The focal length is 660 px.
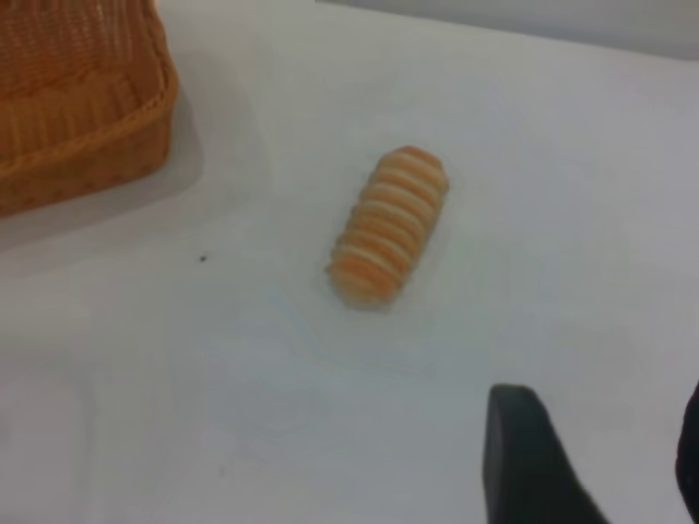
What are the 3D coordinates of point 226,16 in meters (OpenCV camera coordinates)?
(-0.121, -0.259, 0.691)

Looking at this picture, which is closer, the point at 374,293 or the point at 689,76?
the point at 374,293

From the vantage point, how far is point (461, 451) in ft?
1.478

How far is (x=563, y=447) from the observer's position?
45.2cm

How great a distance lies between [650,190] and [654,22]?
0.188 m

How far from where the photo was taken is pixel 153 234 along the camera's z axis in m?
0.548

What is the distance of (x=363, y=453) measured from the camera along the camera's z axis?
0.451 m

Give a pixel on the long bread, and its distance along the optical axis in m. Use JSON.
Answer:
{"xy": [390, 226], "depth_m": 0.495}

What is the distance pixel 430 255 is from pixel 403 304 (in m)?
0.050

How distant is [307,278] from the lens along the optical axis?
0.524 m

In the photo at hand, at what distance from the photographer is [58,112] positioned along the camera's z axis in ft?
1.892

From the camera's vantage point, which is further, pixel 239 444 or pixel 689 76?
pixel 689 76

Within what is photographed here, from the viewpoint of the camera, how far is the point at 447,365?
1.588 feet

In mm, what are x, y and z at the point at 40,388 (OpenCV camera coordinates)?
(-216, 86, 480)

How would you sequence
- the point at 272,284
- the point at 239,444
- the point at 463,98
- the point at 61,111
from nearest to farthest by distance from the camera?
the point at 239,444 → the point at 272,284 → the point at 61,111 → the point at 463,98

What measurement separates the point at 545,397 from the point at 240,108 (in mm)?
371

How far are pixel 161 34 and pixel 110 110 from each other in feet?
0.293

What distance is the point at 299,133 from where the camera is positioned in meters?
0.605
